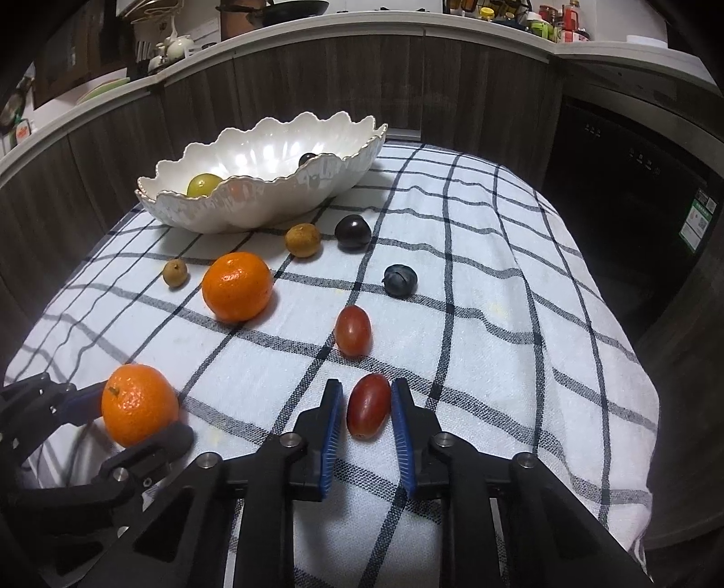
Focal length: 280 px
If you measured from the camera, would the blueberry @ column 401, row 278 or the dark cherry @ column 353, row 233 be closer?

blueberry

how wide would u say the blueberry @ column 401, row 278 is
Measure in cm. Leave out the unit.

2

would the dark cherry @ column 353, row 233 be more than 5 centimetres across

No.

